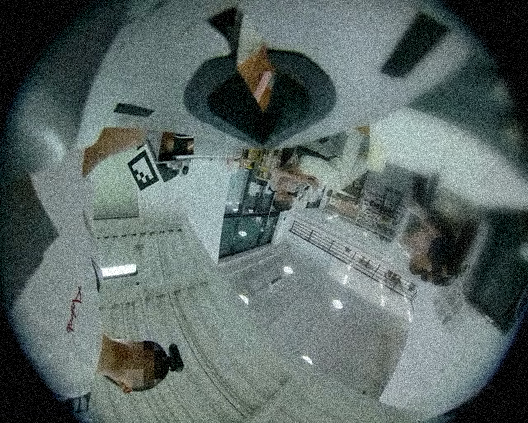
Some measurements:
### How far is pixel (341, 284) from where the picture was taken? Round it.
Its depth is about 505 centimeters.

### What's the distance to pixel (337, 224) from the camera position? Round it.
Maybe 604 centimeters.

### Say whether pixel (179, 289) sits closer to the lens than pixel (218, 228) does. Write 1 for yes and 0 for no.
1

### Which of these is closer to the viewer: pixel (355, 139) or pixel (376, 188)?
Pixel (355, 139), it seems.

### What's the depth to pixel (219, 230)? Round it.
Maybe 397 centimeters.

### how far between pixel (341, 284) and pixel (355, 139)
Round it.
About 660 centimeters, straight-line.

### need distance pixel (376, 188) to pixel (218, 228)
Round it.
528 centimeters

